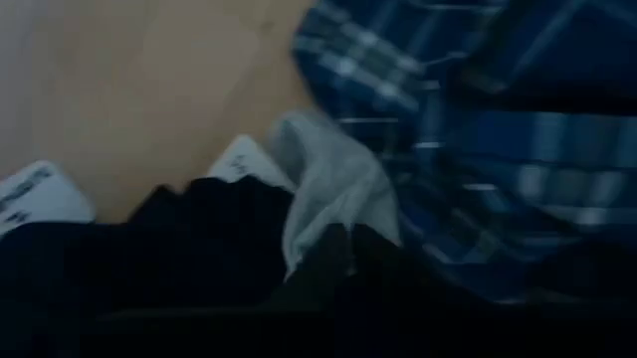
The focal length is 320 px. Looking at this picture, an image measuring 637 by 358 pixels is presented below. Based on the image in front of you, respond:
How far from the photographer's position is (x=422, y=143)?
0.13 meters

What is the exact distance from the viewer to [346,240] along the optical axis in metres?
0.09

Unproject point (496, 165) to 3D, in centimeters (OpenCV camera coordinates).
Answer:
(6.7, -0.7, 12.3)

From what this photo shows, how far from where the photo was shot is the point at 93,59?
137mm

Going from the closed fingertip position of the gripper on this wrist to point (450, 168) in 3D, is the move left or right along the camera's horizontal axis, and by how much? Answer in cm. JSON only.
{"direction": "right", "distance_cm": 4.2}

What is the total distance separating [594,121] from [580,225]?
38mm

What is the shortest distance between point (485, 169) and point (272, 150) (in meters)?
0.09

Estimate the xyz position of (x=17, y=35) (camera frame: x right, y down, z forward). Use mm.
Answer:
(-127, -62, 134)

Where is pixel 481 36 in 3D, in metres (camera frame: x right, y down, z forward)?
(0.062, -0.057, 0.125)

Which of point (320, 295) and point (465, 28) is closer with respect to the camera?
point (320, 295)

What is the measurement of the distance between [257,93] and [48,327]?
127 millimetres

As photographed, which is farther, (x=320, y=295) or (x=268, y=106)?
(x=268, y=106)

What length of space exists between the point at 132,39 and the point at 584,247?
20.2cm

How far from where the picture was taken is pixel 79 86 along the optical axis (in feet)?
0.46

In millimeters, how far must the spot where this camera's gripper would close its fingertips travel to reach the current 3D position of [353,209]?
15

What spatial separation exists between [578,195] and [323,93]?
0.11 meters

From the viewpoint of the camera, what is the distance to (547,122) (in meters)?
0.12

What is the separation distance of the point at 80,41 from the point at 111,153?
4.9cm

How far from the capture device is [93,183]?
14.9cm

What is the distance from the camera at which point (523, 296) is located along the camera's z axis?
127 millimetres

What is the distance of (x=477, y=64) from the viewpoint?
127 mm

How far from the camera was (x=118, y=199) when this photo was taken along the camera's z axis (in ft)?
0.49

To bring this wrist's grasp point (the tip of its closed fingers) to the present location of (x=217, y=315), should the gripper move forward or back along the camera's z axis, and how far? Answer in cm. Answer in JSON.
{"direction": "back", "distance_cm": 7.4}

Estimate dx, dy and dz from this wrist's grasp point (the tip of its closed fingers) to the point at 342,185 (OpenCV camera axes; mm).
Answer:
(-2, -18, 18)

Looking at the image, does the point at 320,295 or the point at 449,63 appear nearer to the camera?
the point at 320,295
